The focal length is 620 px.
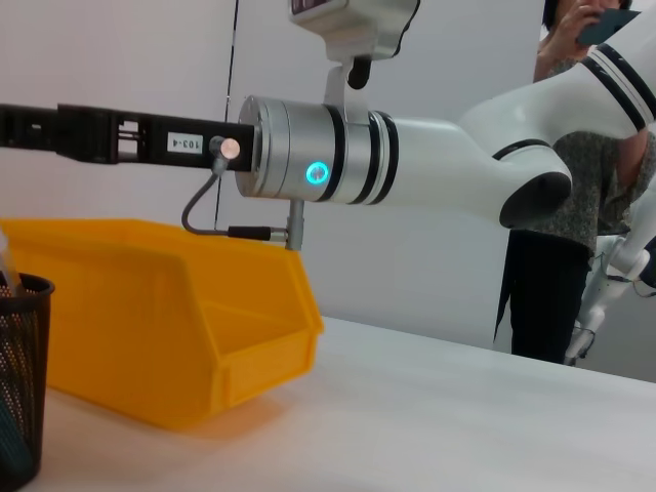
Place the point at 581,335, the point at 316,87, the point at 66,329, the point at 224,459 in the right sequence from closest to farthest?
the point at 224,459 → the point at 66,329 → the point at 316,87 → the point at 581,335

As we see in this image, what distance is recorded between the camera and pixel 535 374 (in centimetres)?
66.4

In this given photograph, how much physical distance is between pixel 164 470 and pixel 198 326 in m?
0.086

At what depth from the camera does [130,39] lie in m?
0.675

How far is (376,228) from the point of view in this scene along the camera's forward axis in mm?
830

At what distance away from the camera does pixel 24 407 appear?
329mm

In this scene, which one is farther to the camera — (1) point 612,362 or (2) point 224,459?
(1) point 612,362

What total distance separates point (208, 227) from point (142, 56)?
0.258 metres

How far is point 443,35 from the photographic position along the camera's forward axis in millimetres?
791

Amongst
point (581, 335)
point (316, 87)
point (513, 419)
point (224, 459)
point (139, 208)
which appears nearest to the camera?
point (224, 459)

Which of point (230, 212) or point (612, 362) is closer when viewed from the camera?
point (230, 212)

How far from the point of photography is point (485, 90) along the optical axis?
783 millimetres

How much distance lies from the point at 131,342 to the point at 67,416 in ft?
0.225

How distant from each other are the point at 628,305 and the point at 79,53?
194.4 cm

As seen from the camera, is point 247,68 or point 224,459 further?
point 247,68

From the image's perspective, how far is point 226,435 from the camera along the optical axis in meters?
0.428

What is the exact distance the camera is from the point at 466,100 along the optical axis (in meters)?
0.790

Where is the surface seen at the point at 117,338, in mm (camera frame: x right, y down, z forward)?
(-139, 62, 430)

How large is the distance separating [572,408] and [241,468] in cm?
33.3

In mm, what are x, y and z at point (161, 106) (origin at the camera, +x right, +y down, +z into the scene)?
(-188, -168, 739)

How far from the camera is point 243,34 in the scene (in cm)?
86.0

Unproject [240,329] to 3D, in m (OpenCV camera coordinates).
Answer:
(-0.068, 0.068, 0.524)

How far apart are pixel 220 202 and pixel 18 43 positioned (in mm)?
379
